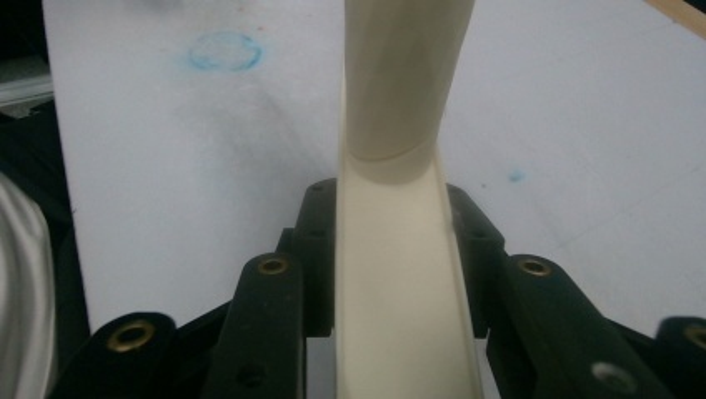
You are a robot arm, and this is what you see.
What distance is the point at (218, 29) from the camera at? 26.4 centimetres.
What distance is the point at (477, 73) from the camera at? 26.4 centimetres.
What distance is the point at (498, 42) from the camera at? 28.8 centimetres.
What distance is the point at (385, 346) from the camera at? 7.0 centimetres.
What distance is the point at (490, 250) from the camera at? 8.0 centimetres.
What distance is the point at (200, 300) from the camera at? 16.0 centimetres.
